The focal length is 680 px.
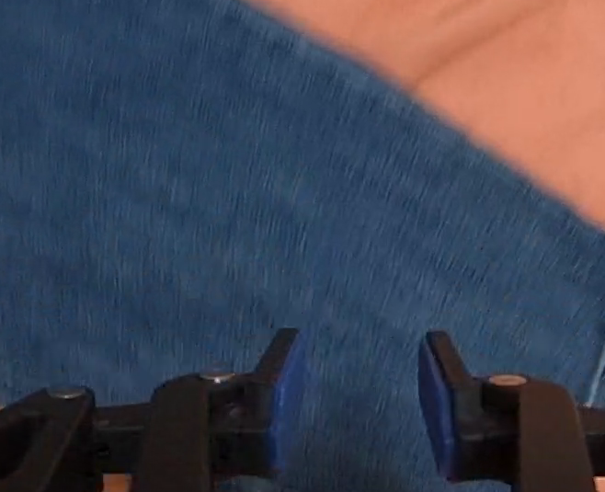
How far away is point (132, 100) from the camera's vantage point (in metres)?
0.268

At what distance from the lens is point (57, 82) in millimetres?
265

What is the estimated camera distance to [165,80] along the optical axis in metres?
0.275

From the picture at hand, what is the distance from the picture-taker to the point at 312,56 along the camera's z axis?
290 mm

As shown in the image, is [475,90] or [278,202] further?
[475,90]

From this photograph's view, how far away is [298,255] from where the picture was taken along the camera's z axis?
10.37 inches

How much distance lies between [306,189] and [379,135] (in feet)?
0.136

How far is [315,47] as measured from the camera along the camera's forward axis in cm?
29.3

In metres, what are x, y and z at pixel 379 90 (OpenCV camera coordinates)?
(0.033, -0.068, 0.292)

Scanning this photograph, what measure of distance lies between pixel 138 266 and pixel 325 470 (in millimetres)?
100

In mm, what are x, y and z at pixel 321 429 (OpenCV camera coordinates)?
(6, 67, 244)

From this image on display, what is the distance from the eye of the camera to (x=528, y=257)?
28.3cm

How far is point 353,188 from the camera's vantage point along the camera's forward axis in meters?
0.276

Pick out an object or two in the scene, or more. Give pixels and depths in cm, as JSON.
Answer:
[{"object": "orange bedsheet", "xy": [465, 4], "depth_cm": 33.6}]

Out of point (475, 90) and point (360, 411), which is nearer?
point (360, 411)

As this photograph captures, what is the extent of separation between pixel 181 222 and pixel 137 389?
65mm

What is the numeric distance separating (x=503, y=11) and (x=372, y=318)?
188 millimetres
